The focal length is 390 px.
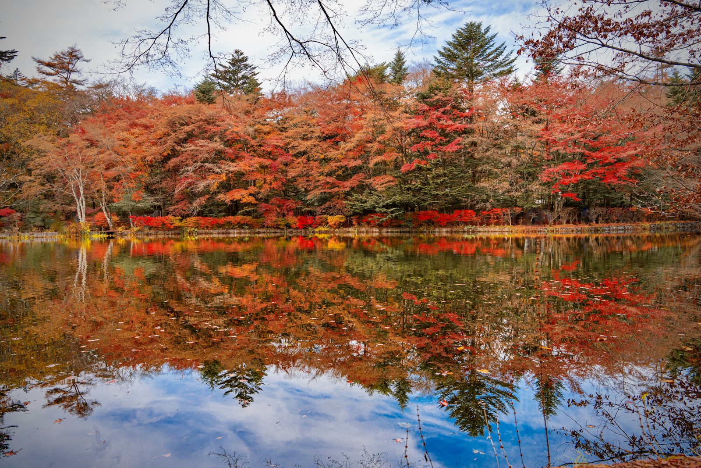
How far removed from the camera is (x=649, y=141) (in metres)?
5.95

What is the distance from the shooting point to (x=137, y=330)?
4.84m

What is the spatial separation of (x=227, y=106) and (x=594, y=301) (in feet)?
20.1

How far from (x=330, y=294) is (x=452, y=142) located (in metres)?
17.5

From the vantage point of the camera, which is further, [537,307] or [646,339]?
[537,307]

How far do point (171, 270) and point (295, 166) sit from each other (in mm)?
16094

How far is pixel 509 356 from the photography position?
12.8 ft

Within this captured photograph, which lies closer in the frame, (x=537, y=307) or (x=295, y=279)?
(x=537, y=307)

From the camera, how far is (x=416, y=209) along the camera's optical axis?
24719 mm

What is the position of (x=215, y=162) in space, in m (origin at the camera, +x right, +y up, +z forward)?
(-8.99, 4.78, 25.92)

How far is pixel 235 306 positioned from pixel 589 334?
478 cm

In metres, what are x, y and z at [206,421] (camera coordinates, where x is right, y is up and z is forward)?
(-1.07, -1.39, 2.88)

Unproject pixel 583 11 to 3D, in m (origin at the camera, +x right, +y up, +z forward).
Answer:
(2.64, 2.53, 4.42)

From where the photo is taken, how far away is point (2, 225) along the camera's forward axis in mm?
26656

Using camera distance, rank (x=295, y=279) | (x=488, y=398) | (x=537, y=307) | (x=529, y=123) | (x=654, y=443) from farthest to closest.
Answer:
(x=529, y=123) → (x=295, y=279) → (x=537, y=307) → (x=488, y=398) → (x=654, y=443)

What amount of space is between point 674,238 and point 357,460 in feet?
70.5

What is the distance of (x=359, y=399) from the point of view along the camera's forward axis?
3.17 m

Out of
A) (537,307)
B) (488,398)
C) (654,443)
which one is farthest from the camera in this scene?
(537,307)

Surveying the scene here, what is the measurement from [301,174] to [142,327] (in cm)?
2102

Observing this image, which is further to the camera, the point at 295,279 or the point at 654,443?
the point at 295,279

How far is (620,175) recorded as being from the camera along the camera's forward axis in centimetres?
2128

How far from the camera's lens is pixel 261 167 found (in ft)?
85.4

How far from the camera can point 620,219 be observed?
24047 mm
